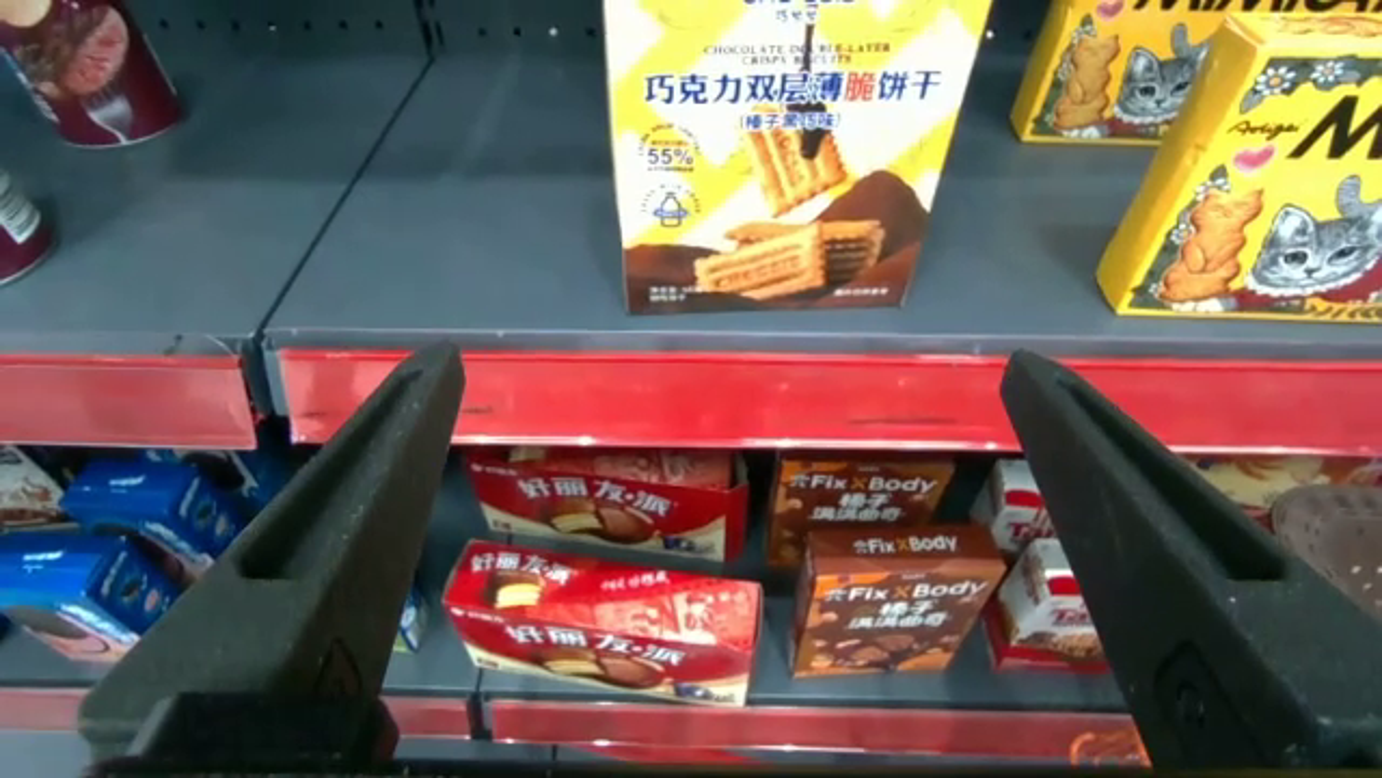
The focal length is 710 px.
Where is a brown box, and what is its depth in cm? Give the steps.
Pixel: (895, 586)
Opposite edges: (797, 603), (987, 597)
Size in the image = sqrt((987 - 797)^2 + (603 - 597)^2) = 190 px
Physical size: about 14.0 cm
Depth = focal length * physical size / size in the image = 710 * 14.0 / 190 = 52.3 cm
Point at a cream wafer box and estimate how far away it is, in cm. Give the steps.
Pixel: (784, 98)
Opposite edges: (614, 156), (944, 156)
Size in the image = 944 - 614 = 330 px
Physical size: about 11.7 cm
Depth = focal length * physical size / size in the image = 710 * 11.7 / 330 = 25.2 cm
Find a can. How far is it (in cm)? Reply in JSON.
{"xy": [78, 55], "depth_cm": 37.7}
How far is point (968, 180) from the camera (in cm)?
37.4
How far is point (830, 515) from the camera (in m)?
0.603
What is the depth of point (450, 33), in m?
0.497
